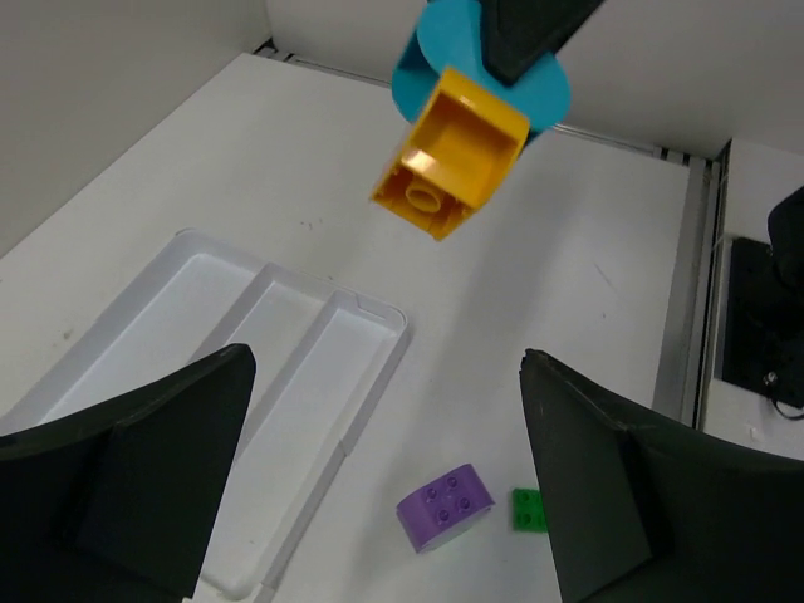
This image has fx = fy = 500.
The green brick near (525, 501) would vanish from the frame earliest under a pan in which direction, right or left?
left
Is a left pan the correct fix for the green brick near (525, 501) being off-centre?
no
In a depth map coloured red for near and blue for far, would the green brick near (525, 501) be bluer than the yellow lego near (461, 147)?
yes
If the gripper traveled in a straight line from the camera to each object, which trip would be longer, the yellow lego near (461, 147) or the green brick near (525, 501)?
the green brick
